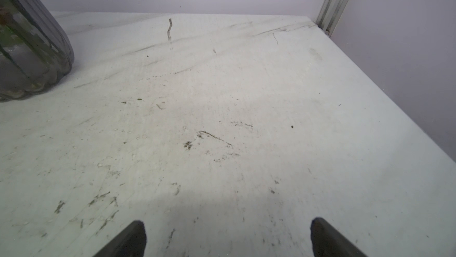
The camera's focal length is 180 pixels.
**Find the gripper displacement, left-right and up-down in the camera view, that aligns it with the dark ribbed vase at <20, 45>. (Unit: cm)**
17.5 to the left; 7.9 up

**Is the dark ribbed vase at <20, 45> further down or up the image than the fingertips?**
up

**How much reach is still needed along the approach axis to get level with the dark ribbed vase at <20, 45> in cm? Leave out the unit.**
10.5

